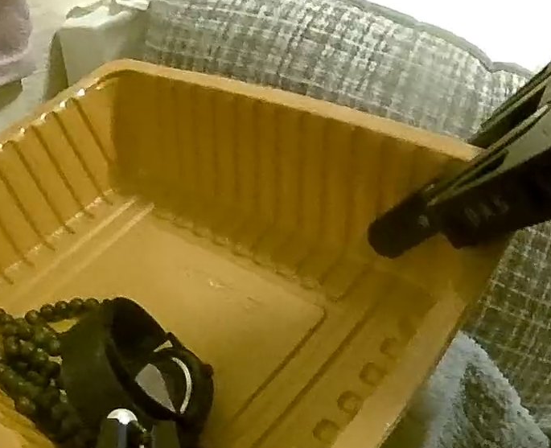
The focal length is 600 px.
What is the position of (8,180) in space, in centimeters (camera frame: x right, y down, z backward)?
(-14.6, -2.6, -30.7)

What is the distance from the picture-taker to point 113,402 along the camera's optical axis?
0.192 m

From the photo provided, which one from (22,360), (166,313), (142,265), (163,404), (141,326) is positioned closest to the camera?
(163,404)

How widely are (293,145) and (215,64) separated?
0.317 ft

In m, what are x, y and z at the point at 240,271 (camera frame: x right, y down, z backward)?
(-0.018, 0.023, -0.296)

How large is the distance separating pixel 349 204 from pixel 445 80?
0.103m

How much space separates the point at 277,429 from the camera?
0.225 meters

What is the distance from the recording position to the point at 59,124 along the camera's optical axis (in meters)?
0.328

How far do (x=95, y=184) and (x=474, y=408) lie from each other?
0.253 metres

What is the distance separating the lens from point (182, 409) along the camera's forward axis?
20.7 centimetres

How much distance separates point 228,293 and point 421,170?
10.8cm

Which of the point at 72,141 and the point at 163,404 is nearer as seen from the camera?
the point at 163,404

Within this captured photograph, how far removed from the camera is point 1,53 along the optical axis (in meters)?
0.373

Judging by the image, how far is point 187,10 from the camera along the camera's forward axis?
366mm

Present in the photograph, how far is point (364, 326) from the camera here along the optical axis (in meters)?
0.259

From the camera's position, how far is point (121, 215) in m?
0.345

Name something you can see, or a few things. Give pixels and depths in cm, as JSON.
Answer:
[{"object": "tray", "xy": [12, 164], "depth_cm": 30.9}]
